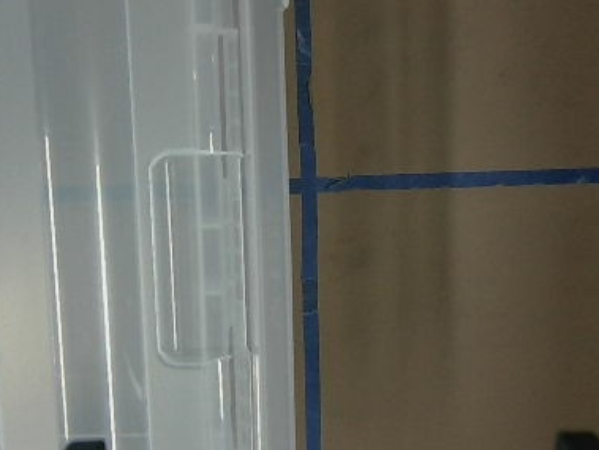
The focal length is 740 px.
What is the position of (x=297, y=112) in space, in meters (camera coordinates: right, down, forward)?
(-0.001, -0.071, 0.462)

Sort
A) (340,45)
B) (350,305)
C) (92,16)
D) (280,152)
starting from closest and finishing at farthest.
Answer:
(280,152)
(92,16)
(340,45)
(350,305)

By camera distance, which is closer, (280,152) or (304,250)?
(280,152)

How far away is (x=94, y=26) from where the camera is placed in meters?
0.429

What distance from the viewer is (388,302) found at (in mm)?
489

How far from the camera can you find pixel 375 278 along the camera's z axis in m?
0.486

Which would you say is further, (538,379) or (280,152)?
(538,379)

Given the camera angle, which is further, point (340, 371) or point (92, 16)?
point (340, 371)

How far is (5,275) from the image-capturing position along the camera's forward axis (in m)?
0.451

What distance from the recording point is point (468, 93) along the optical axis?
1.533 feet

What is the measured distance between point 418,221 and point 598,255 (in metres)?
0.121

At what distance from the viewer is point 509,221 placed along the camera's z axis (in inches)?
19.05

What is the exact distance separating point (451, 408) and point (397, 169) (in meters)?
0.166

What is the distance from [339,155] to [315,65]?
0.059m

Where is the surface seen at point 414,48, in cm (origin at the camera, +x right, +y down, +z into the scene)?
(7.2, -11.1, 46.0)

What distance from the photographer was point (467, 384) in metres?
0.503

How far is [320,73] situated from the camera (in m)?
0.459

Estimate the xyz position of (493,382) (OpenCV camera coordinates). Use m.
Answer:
(0.130, 0.106, 0.503)

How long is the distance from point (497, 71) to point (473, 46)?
0.073 ft

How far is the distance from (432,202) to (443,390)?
128mm

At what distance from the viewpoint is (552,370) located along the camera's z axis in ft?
1.654

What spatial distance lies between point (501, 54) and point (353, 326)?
0.653ft

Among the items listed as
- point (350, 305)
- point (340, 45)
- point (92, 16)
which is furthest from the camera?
point (350, 305)
